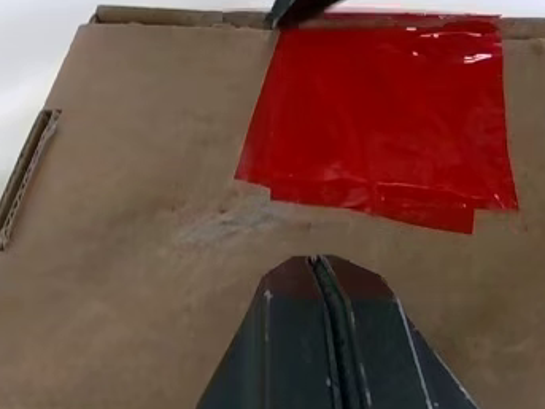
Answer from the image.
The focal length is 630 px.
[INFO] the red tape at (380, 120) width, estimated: 4.9 centimetres
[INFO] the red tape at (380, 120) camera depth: 12.4 centimetres
